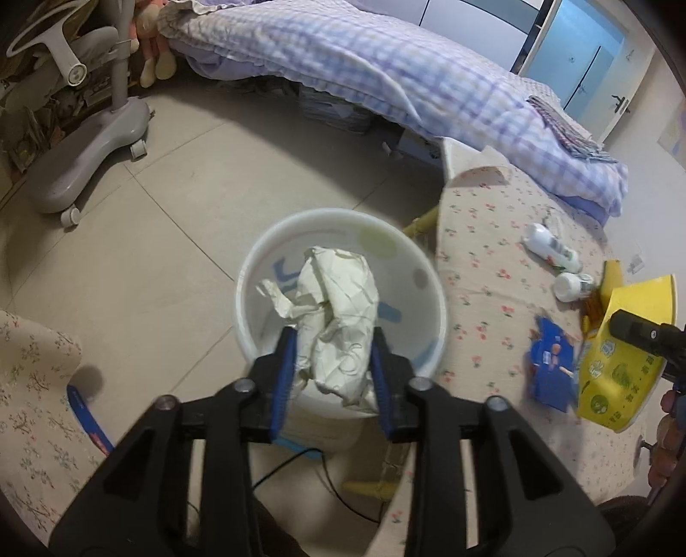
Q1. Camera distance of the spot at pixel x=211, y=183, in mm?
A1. Close to 634 millimetres.

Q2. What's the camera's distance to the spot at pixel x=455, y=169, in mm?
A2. The camera is 342 millimetres from the spot at pixel x=455, y=169.

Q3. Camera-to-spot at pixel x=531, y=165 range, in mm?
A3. 372 millimetres.

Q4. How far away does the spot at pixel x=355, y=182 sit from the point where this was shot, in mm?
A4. I'd estimate 737 millimetres.

